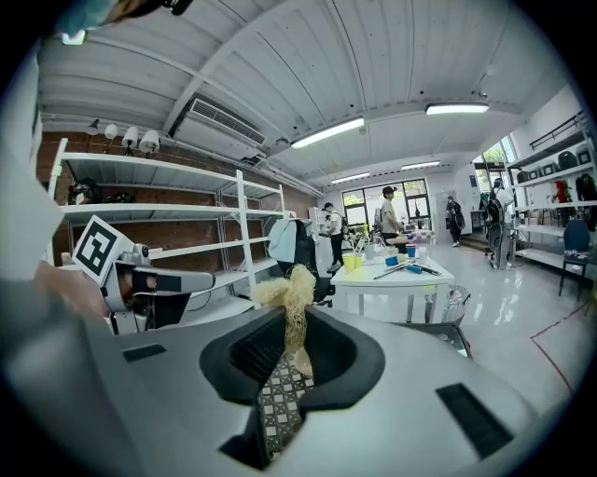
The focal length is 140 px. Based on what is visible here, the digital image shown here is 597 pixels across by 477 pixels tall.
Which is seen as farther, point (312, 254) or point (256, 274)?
point (256, 274)

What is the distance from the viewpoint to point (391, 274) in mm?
642

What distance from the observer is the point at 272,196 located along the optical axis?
337.3 cm

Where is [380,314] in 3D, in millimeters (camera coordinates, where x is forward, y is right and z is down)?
(1332, 943, 898)

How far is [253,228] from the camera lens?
274.7 centimetres

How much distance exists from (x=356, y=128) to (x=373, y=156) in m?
1.449

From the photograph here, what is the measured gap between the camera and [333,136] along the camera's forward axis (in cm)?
247.5

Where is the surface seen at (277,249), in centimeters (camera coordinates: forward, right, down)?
(116.7, -16.2, 11.6)

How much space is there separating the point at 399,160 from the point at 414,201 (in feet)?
6.274

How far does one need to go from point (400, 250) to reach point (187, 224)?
2.448 m

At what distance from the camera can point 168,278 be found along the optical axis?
13.0cm

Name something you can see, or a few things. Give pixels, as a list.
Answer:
- scrubber (290, 292)

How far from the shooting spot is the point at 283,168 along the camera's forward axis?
376.2 cm

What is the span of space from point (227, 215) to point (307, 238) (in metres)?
1.478

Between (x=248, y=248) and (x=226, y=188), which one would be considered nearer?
(x=248, y=248)

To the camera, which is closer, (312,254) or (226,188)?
(312,254)

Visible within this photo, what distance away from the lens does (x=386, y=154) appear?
3.123m

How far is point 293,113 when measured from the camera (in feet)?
5.923
